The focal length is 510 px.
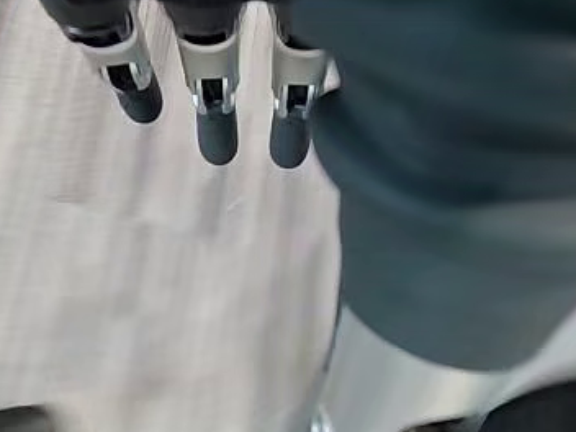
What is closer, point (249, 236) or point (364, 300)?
point (364, 300)

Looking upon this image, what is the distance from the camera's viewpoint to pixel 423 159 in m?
0.068

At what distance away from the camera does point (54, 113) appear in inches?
23.31

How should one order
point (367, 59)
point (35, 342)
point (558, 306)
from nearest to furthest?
point (367, 59) → point (558, 306) → point (35, 342)

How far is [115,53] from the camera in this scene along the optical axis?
0.434ft

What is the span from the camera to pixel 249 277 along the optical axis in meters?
0.696

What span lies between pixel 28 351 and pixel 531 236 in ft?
1.861

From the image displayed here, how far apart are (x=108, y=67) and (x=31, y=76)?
0.519m

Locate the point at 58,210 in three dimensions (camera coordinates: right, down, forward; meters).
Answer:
(-0.262, -0.006, 0.572)

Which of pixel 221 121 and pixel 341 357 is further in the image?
pixel 221 121

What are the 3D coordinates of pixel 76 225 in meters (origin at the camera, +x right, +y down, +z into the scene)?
(-0.245, 0.010, 0.580)

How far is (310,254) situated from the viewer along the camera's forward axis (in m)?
0.764

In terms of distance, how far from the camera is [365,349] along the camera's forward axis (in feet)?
0.324

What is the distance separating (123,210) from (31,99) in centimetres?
15.9

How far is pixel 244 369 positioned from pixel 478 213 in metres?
0.630

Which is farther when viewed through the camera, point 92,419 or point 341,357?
point 92,419

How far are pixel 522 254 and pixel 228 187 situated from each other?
0.647m

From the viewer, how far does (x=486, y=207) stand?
0.069 metres

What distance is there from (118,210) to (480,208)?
589 mm

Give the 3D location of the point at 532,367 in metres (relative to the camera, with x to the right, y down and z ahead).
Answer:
(0.234, 0.146, 0.496)

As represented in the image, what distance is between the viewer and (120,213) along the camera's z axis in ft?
2.007

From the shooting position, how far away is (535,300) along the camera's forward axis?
82 millimetres

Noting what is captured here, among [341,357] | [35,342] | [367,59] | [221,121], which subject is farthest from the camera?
[35,342]
